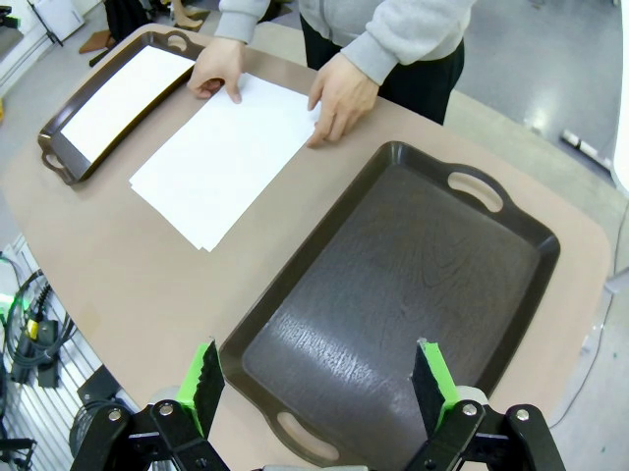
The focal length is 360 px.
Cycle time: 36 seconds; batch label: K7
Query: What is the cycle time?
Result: 36 seconds
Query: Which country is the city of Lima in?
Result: Peru
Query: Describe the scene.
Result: A person in a light grey sweatshirt stands at a tan table, with both hands on some white sheets. Two dark trays with handles are on the table, and black gripper fingers with green edges show at the bottom. Cables and other equipment are visible around the table.
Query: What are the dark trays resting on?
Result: A tan table
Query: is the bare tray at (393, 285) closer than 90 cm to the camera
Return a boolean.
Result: True
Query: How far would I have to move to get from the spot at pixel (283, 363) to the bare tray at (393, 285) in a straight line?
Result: That's roughly 16.4 cm.
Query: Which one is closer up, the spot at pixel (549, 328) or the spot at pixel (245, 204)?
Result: It's the spot at pixel (549, 328).
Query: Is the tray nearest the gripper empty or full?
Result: Empty
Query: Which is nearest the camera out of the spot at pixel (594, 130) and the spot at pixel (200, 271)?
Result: That's the spot at pixel (200, 271).
